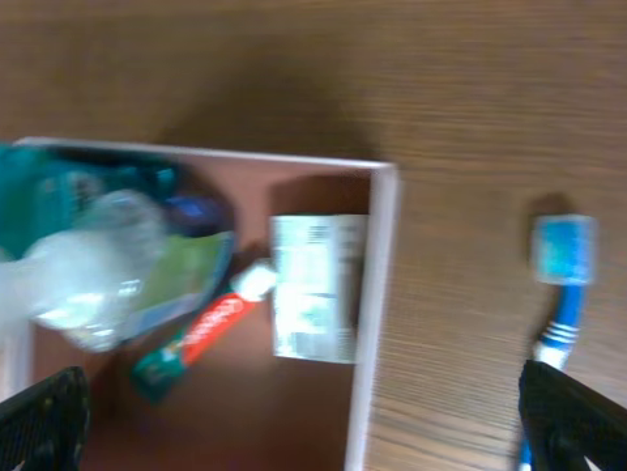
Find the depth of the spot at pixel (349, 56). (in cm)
26.4
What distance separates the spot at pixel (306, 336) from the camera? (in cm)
25.2
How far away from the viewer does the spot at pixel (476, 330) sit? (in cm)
25.5
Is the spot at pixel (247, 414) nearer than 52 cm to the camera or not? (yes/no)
Yes
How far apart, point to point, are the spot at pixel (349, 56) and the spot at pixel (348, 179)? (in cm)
7.6
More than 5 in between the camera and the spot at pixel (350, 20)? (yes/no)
Yes
